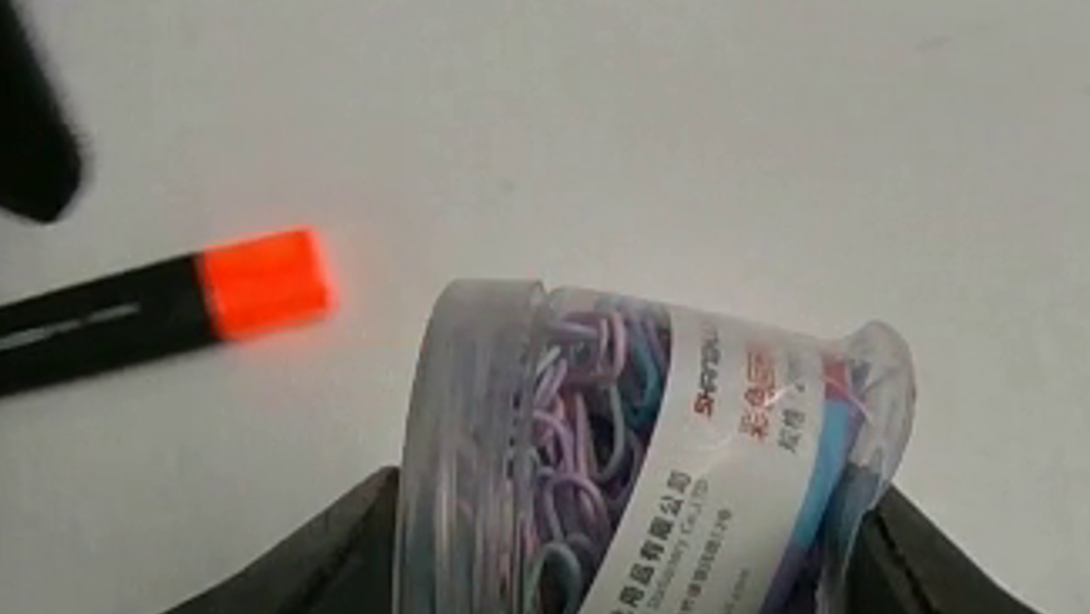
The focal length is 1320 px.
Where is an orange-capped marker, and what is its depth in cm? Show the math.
Pixel: (259, 286)
Edges: (122, 271), (143, 359)
Span in pixels = √((143 - 122)² + (359 - 271)²) = 90 px
Physical span ≈ 2.6 cm
Distance = focal length · physical span / span in pixels = 1320 · 2.6 / 90 = 38.1 cm
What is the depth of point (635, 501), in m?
0.133
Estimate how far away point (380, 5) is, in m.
0.417
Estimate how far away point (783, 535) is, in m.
0.136
